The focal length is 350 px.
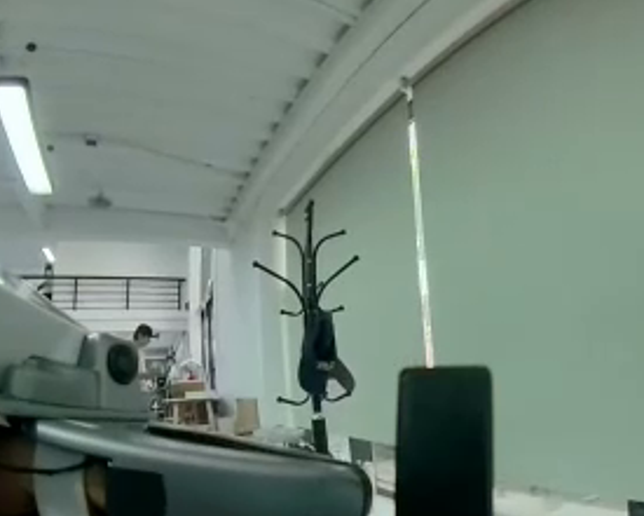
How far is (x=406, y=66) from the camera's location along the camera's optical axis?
189.1 centimetres

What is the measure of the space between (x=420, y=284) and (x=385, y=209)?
0.549 metres

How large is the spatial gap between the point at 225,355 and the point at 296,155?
271.3 centimetres

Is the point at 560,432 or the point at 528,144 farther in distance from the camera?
the point at 528,144

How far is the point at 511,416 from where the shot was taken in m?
1.031

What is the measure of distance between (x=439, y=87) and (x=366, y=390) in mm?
1670

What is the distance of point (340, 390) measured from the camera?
2191 millimetres

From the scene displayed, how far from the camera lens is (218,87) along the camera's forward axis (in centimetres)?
264.7

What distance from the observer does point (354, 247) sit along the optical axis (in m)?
2.231

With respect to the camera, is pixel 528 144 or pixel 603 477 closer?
pixel 603 477

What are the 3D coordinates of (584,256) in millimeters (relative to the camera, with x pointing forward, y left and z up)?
(905, -791, 47)

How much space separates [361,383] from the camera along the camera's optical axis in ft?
6.488

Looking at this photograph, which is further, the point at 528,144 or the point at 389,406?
the point at 389,406

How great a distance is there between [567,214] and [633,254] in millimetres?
272

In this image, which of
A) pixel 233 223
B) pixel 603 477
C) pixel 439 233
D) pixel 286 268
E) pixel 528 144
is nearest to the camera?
pixel 603 477

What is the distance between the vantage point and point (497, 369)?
3.719ft

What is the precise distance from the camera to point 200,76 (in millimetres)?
2533

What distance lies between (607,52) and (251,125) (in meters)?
2.605

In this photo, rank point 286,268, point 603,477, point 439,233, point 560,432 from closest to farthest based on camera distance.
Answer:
point 603,477 → point 560,432 → point 439,233 → point 286,268

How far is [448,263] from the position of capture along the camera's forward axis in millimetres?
1478

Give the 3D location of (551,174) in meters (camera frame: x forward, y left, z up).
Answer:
(1.074, -0.757, 0.334)

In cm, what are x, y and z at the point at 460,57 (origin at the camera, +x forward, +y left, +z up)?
(163.4, -59.7, 102.0)

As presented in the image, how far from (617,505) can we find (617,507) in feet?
0.035
